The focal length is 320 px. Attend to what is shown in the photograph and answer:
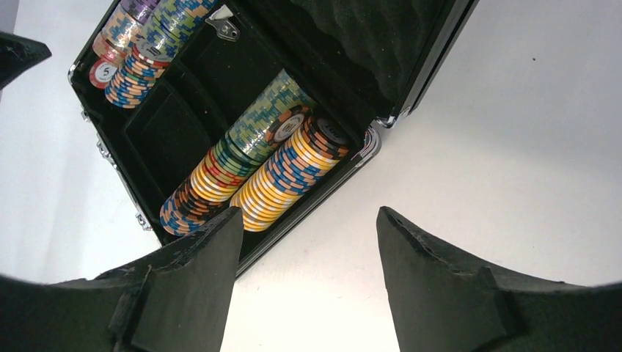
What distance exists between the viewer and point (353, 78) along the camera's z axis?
0.712ft

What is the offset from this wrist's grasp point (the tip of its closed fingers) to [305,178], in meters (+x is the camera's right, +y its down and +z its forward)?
(-0.004, -0.015, 0.082)

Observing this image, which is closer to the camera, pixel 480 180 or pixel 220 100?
pixel 480 180

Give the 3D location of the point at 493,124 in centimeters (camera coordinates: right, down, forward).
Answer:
(12.5, -3.6, 22.0)

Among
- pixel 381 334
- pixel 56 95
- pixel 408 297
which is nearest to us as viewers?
pixel 408 297

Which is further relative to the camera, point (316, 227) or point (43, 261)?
point (43, 261)

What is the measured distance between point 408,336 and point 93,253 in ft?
1.35

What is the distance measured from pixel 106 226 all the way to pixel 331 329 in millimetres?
292

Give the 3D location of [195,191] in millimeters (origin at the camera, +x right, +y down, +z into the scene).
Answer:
(-100, 13, 266)

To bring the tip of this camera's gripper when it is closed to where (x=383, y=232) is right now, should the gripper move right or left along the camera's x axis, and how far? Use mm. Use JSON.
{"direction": "right", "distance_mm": 31}

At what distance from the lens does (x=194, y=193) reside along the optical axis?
10.51 inches

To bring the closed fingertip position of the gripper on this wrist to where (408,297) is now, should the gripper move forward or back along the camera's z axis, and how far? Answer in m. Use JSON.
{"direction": "back", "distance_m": 0.047}

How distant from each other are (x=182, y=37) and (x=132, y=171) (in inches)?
5.40

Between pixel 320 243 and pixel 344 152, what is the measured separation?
0.09 m

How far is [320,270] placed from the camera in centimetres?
26.8

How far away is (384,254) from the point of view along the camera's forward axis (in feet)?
0.44

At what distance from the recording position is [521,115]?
8.39 inches

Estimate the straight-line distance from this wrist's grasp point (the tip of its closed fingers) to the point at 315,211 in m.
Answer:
0.12

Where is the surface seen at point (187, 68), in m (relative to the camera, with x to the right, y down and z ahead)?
(-0.121, -0.103, 0.302)

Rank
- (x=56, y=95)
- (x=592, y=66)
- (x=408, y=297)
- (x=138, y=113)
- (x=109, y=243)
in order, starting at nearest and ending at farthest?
(x=408, y=297) → (x=592, y=66) → (x=138, y=113) → (x=109, y=243) → (x=56, y=95)

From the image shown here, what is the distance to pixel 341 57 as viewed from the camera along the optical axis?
217 millimetres

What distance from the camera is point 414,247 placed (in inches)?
3.79

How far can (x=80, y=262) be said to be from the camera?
391 millimetres

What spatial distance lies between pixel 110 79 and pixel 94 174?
4.82 inches

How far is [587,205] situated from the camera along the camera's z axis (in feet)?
0.65

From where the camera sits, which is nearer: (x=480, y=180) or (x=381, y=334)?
(x=480, y=180)

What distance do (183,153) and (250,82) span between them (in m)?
0.10
